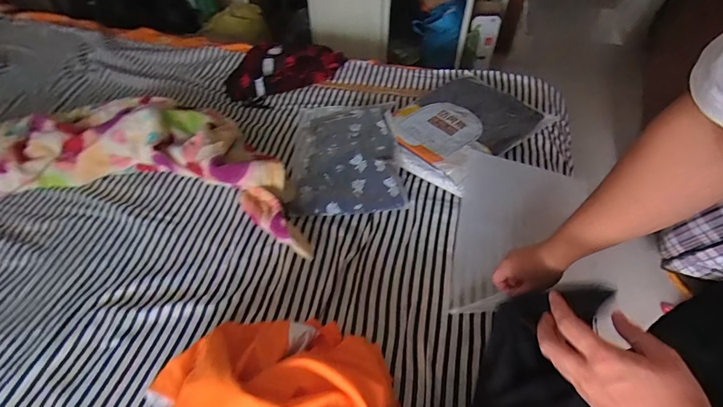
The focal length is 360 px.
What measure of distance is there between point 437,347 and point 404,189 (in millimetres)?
334

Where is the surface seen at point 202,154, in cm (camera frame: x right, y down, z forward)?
(-33.5, -10.3, 76.1)

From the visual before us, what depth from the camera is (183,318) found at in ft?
2.152

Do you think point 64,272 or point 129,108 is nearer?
point 64,272

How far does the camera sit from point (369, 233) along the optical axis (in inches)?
29.91

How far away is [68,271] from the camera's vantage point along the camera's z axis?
73.4cm

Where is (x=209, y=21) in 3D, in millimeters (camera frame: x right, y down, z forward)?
(-634, -755, 1507)

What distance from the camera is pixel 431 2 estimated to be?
183.9cm

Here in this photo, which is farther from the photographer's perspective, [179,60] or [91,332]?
[179,60]

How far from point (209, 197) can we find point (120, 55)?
2.457ft

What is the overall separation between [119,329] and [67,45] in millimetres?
1245

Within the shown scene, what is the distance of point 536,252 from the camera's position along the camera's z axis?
53.8cm

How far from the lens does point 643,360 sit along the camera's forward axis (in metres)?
0.323

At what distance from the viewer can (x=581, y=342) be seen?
35.1 centimetres

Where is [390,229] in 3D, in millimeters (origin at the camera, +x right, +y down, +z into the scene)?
(62, 55, 765)

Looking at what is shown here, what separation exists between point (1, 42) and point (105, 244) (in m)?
1.116

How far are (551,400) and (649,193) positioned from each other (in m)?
0.256

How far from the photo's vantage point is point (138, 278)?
71.9 centimetres

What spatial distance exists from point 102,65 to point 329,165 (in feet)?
3.079

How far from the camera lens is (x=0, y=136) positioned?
868mm

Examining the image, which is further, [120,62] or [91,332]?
[120,62]

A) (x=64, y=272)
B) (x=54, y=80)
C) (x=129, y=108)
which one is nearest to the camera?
(x=64, y=272)

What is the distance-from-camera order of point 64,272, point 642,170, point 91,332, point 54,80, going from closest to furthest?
1. point 642,170
2. point 91,332
3. point 64,272
4. point 54,80
